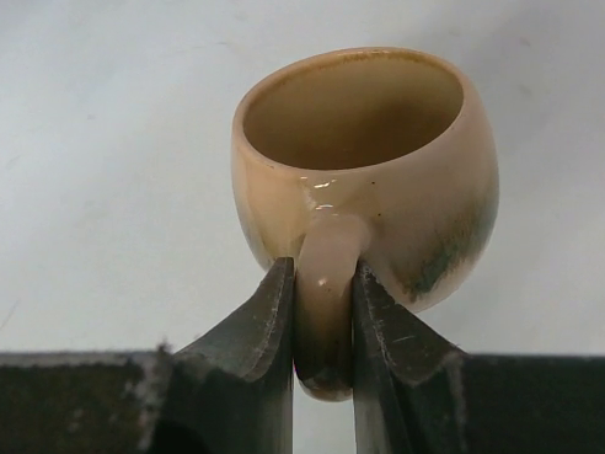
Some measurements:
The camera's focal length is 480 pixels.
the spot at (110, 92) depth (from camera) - 36.8 cm
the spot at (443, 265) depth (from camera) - 15.7 cm
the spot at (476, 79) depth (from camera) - 31.0 cm
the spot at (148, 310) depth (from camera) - 33.0 cm
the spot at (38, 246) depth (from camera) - 35.6 cm
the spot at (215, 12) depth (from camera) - 36.1 cm
